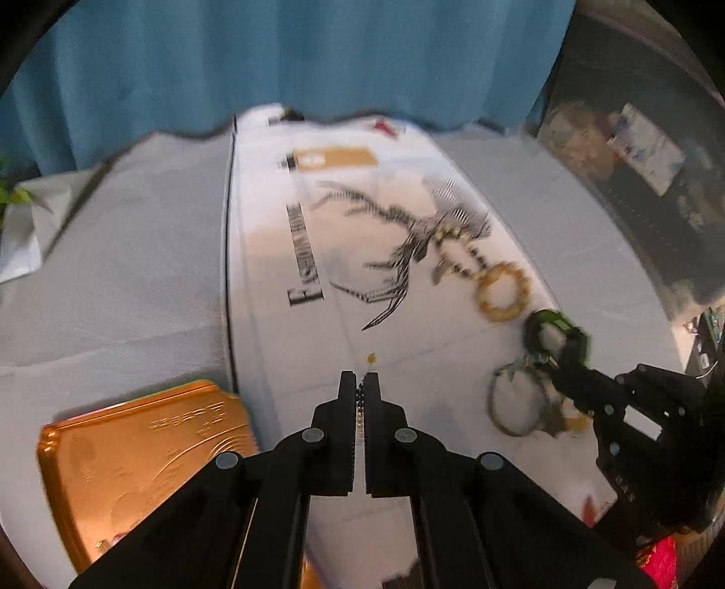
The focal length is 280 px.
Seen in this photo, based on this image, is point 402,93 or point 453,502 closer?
point 453,502

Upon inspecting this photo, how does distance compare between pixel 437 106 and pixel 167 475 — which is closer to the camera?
pixel 167 475

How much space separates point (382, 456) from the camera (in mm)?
71

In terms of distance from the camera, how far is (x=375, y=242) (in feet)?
0.847

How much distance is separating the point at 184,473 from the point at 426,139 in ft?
1.710

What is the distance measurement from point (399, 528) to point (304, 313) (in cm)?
17.3

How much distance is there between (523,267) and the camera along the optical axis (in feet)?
0.877

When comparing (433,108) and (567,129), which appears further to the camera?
(567,129)

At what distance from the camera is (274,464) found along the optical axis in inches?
2.39

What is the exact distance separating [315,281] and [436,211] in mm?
162

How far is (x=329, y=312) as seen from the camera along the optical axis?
0.708 feet

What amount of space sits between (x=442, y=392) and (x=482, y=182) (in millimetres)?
307

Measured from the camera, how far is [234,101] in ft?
1.039

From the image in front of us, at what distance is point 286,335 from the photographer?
203mm

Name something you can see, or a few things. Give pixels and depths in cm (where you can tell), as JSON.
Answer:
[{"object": "small yellow charm", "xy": [370, 359], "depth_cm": 20.1}, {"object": "fine beaded chain bracelet", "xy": [361, 399]}]

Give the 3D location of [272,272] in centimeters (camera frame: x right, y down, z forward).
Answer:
(-7.5, -3.0, 22.9)

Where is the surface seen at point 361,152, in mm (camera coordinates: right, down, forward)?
(1, -213, 343)

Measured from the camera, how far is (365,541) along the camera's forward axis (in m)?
0.134
